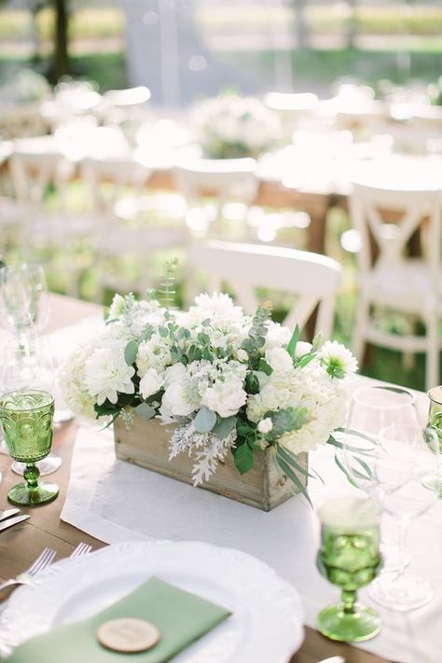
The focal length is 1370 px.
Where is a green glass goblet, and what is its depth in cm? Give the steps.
Pixel: (349, 566)
Edge pixels: (349, 641), (351, 497)
Span in pixels = sqrt((351 - 349)^2 + (641 - 497)^2) = 144 px
Physical span ≈ 15.4 cm
Depth = focal length * physical span / span in pixels = 1370 * 15.4 / 144 = 146.5 cm
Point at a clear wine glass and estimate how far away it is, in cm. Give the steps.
Pixel: (365, 445)
Edge pixels: (374, 385), (385, 568)
Span in pixels = sqrt((385 - 374)^2 + (568 - 385)^2) = 183 px
Physical span ≈ 21.7 cm
Depth = focal length * physical span / span in pixels = 1370 * 21.7 / 183 = 162.5 cm
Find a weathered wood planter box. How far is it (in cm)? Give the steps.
Pixel: (224, 477)
Edge pixels: (114, 436), (293, 494)
Span in pixels = sqrt((293 - 114)^2 + (494 - 436)^2) = 188 px
Physical span ≈ 24.6 cm
Depth = focal length * physical span / span in pixels = 1370 * 24.6 / 188 = 179.3 cm
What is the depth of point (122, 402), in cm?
180.9
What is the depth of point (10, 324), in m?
2.226
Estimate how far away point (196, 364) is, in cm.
172.7
